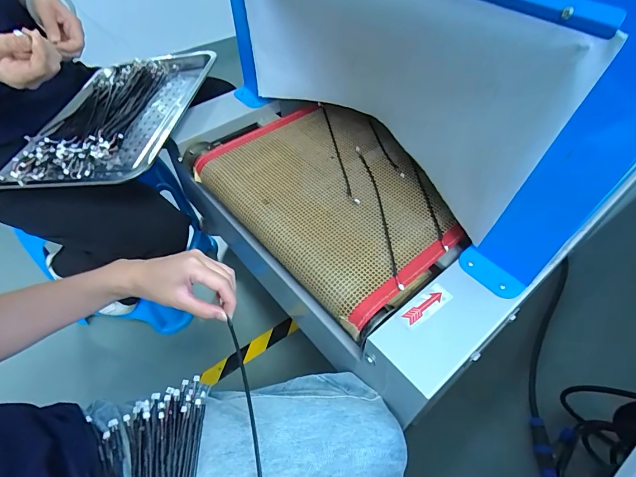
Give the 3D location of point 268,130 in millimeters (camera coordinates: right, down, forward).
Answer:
(-89, -195, 658)

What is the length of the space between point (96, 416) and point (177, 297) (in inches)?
6.38

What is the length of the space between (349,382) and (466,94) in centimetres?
37.9

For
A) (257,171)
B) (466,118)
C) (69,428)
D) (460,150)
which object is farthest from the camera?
(257,171)

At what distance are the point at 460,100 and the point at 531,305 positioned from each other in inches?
37.23

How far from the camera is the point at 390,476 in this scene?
1.276 feet

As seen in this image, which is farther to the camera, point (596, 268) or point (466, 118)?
point (596, 268)

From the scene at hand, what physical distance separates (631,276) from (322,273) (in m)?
1.383

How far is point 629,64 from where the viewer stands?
0.375 metres

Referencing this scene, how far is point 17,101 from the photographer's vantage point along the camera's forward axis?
689 millimetres

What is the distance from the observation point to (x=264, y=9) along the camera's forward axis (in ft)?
1.906

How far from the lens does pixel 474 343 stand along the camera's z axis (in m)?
0.384

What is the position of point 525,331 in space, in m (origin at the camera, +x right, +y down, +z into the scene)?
(0.640, 0.287, 1.112)

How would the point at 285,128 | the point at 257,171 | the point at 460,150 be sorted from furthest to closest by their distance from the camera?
the point at 285,128 > the point at 257,171 > the point at 460,150

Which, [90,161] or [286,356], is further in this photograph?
[286,356]

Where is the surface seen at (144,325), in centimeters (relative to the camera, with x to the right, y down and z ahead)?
(-51.1, 25.8, 106.4)

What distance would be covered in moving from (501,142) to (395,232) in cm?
18.1

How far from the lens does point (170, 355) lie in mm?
1017

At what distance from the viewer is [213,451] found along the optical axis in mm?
376

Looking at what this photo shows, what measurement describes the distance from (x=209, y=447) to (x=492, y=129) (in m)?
0.498

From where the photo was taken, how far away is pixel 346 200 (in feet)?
1.762

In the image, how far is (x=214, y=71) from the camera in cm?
84.6

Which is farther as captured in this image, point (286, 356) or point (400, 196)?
point (286, 356)
